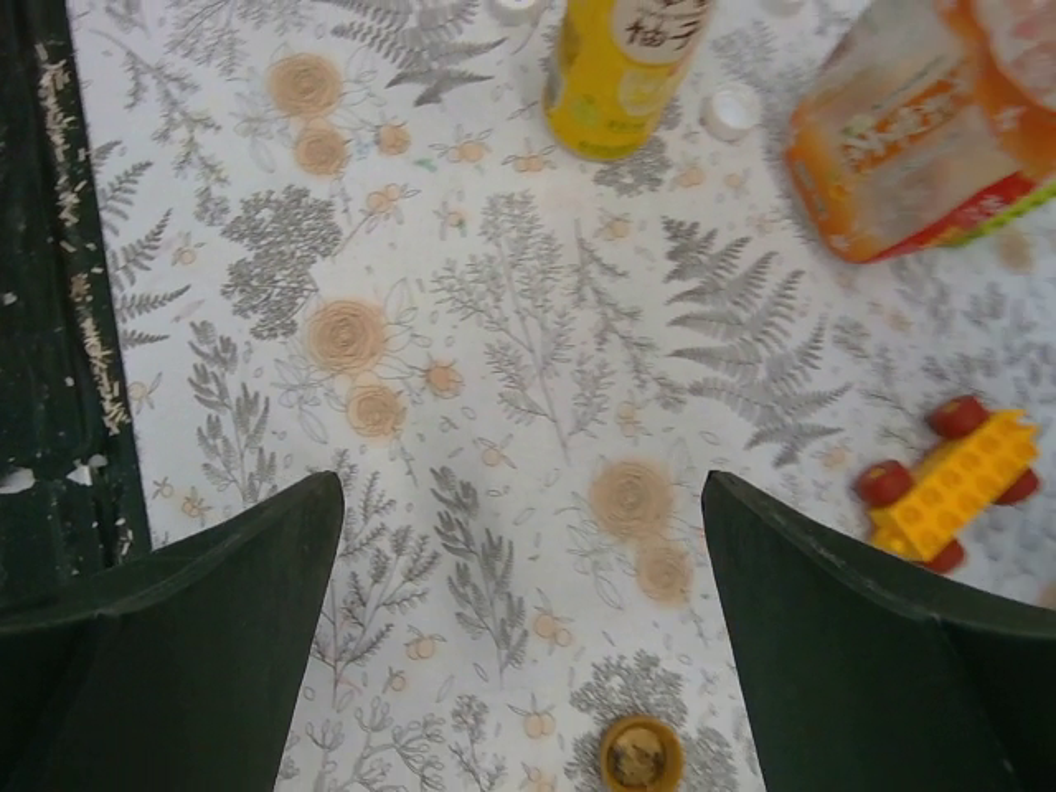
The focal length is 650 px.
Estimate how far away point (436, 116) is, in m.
0.37
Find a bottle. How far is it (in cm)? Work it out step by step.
Pixel: (621, 58)
Edges: (554, 48), (677, 88)
Apparent span = √((677 − 554)² + (88 − 48)²) = 129 px
Physical span ≈ 6.4 cm
Distance from the camera = focal length × physical span / apparent span = 650 × 6.4 / 129 = 32.2 cm
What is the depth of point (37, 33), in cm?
34.8
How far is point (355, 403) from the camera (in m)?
0.33
